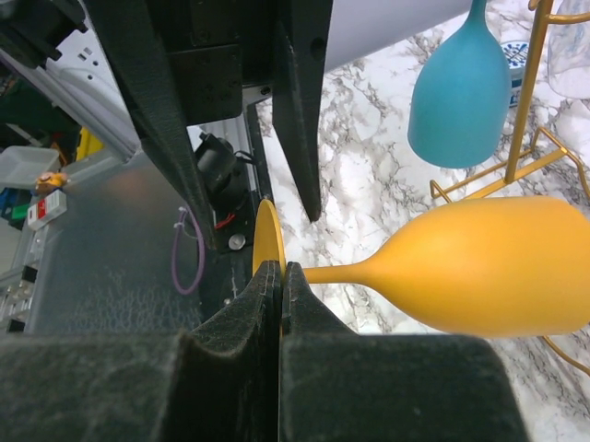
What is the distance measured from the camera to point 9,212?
7.145 ft

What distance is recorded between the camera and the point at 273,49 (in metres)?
0.18

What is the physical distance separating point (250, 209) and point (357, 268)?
45.1cm

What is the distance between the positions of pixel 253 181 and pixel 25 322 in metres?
0.52

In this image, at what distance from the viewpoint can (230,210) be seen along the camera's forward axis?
0.62 m

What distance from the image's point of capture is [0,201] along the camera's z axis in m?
2.20

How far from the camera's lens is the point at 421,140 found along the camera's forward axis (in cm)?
33.0

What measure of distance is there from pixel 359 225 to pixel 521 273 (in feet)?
1.22

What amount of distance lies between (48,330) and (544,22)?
2.698 ft

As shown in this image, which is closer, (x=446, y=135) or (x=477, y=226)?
(x=477, y=226)

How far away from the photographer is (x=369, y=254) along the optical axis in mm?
509

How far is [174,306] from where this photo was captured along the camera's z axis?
0.58 m

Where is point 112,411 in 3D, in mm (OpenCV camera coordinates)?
(-15, 15, 29)

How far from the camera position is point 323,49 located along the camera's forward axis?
0.519ft

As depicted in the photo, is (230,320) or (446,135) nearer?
(230,320)

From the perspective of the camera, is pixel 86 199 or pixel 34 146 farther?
pixel 34 146

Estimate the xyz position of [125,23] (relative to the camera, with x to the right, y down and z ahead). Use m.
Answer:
(-0.061, -0.071, 0.127)
